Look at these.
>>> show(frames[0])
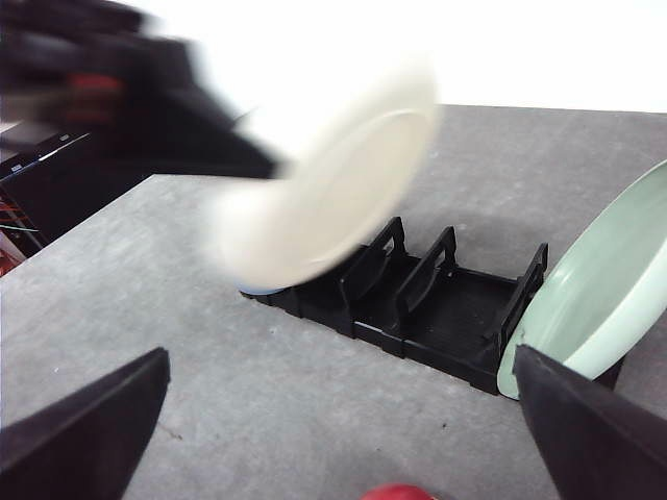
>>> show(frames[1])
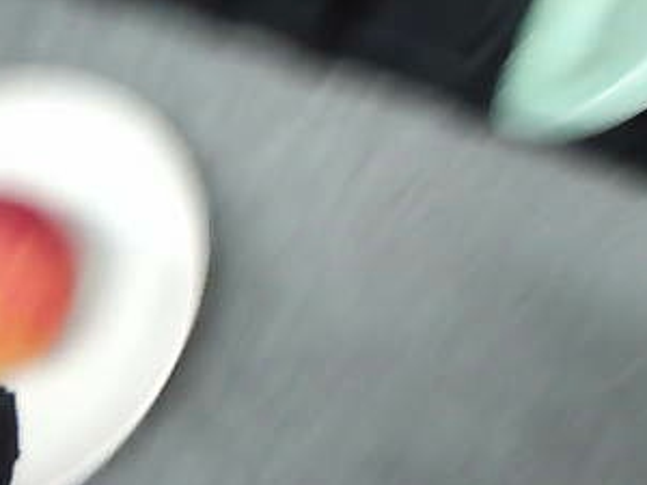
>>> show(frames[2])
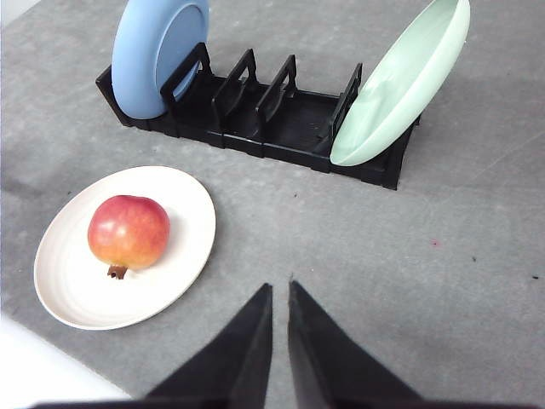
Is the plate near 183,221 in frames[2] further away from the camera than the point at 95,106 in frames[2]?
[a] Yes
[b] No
[b] No
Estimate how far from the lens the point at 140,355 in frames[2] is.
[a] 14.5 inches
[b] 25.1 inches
[a] 14.5 inches
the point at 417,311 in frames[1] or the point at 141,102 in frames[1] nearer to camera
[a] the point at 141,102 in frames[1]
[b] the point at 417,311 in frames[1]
[b] the point at 417,311 in frames[1]
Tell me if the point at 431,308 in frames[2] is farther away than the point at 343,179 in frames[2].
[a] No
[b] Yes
[a] No
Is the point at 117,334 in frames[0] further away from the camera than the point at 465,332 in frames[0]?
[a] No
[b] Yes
[b] Yes
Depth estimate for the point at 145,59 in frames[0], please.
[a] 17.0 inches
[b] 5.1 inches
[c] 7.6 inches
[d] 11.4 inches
[c] 7.6 inches
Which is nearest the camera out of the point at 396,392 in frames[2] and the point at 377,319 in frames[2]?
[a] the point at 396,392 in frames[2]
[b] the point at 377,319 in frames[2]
[a] the point at 396,392 in frames[2]
